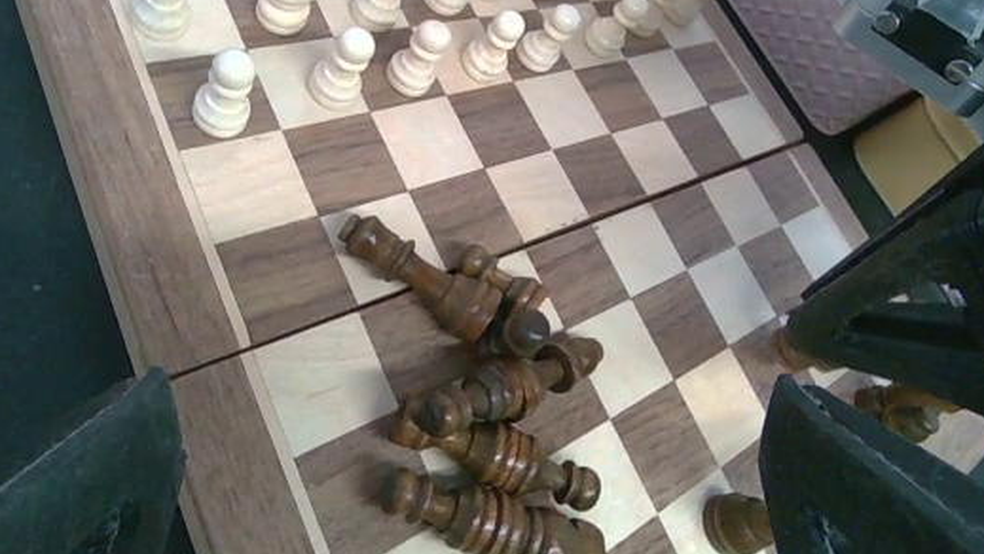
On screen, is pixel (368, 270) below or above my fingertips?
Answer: above
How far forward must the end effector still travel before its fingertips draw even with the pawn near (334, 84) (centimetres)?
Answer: 14.4 centimetres
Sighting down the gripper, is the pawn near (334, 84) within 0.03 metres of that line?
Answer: no
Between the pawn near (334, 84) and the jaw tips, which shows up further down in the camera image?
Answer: the jaw tips
